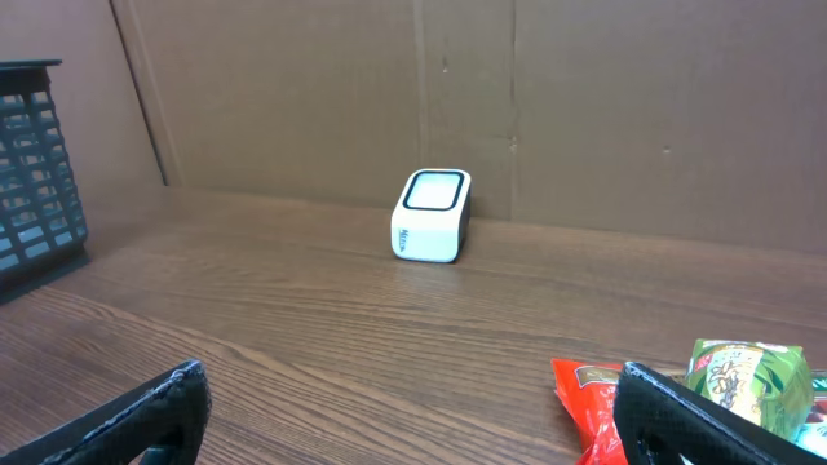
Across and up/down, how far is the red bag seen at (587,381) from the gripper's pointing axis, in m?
To center the red bag seen at (587,381) on the tool axis, the gripper moves 0.122 m right and 0.143 m down.
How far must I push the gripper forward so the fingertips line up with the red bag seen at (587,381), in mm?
That'd be 148 mm.
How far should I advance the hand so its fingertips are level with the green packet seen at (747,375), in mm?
96 mm ahead.
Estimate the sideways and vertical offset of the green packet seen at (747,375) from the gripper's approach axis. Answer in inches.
Move the gripper 6.9 in right and 3.5 in down.
